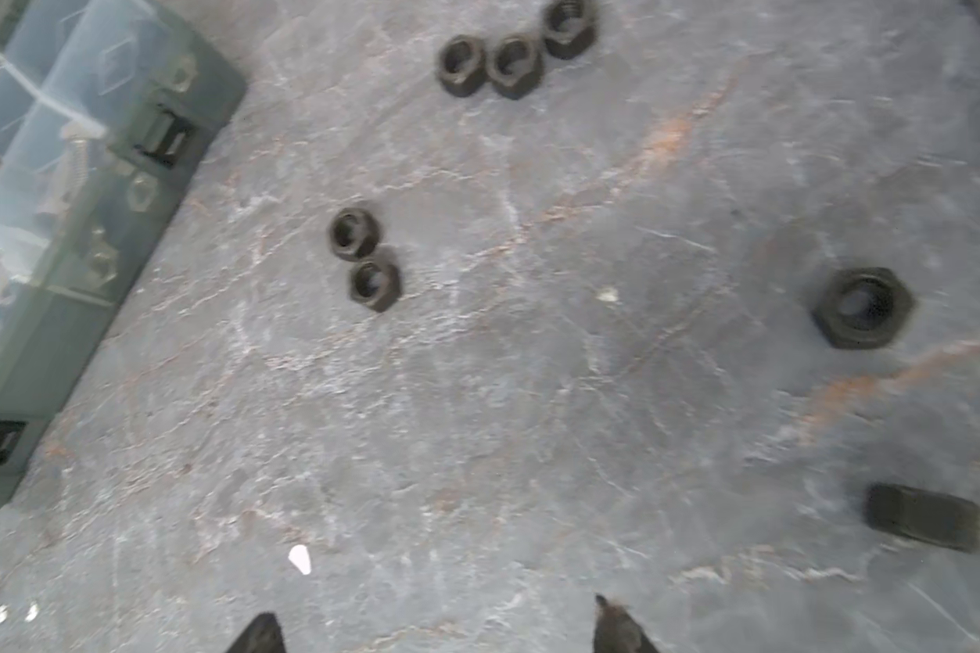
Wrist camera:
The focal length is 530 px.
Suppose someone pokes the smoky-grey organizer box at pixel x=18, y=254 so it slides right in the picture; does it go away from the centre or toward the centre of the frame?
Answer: toward the centre
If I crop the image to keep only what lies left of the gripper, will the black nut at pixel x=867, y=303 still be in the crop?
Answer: no
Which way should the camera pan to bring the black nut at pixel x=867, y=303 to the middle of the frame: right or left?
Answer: right
